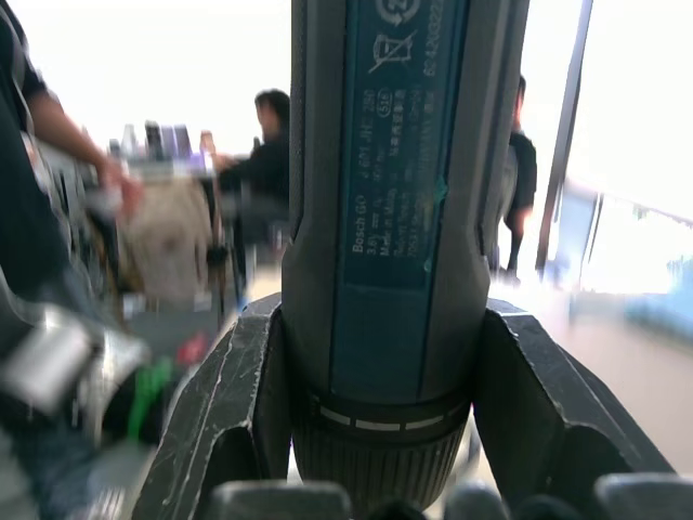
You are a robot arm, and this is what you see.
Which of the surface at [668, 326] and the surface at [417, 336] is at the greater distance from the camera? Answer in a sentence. That would be the surface at [668, 326].
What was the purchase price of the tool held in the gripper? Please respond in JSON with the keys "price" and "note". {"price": null, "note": "The purchase price cannot be determined from the photo."}
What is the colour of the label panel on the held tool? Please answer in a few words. Dark teal blue.
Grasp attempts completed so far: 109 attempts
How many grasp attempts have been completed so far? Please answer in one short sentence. A total of 109 grasp attempts have been completed so far.
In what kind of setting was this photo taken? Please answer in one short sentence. The photo shows a bright indoor space with large windows and several people in the background.
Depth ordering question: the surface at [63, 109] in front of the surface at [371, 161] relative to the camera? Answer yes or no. no
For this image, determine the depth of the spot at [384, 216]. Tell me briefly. Roughly 6.2 cm from the viewpoint.
